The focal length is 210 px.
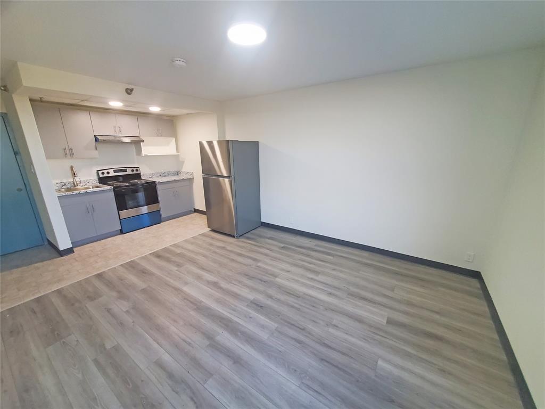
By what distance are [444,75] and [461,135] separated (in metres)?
0.68

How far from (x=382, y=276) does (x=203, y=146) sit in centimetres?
346

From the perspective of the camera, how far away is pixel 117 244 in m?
3.57

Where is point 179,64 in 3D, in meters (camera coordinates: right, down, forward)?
(-0.96, -1.46, 2.15)

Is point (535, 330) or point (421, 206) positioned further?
point (421, 206)

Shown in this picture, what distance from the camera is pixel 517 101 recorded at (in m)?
2.03

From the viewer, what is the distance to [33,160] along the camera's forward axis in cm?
274

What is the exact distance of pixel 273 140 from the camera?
3748mm

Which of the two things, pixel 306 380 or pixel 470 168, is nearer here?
pixel 306 380

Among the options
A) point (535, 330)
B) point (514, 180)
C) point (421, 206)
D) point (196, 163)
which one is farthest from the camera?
point (196, 163)

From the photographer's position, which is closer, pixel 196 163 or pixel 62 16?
pixel 62 16

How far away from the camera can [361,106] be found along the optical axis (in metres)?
2.82

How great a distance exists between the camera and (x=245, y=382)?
4.79 ft

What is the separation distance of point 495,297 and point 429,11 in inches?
101

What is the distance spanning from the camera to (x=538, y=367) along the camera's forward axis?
50.2 inches

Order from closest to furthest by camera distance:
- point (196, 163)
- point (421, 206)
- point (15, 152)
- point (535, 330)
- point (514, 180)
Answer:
point (535, 330), point (514, 180), point (421, 206), point (15, 152), point (196, 163)

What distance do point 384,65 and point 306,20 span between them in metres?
1.34

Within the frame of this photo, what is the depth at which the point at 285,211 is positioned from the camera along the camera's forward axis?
3.98m

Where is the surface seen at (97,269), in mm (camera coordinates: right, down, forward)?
(-2388, 890, 2832)

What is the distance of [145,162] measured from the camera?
4742 millimetres

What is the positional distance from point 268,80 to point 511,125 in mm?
2730

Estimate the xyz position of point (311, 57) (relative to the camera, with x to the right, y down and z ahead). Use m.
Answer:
(0.40, -1.50, 2.12)

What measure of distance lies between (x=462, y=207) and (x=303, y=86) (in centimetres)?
266
